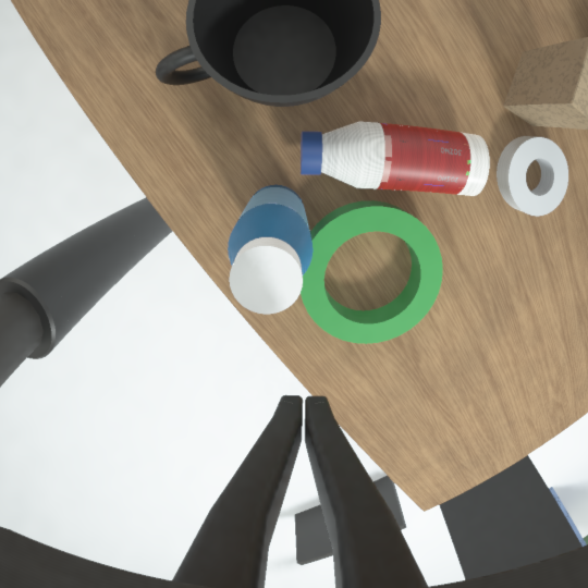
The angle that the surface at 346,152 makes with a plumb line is 67 degrees.
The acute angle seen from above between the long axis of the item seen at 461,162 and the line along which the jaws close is 0 degrees.
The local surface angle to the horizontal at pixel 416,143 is 29 degrees.
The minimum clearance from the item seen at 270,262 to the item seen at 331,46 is 5.3 cm.
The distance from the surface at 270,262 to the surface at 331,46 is 18.1 cm.
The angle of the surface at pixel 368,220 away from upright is 90 degrees.
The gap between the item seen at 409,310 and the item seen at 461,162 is 1.2 cm.
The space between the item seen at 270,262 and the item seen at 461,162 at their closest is 1.5 cm.
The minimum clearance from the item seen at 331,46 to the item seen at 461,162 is 1.9 cm.
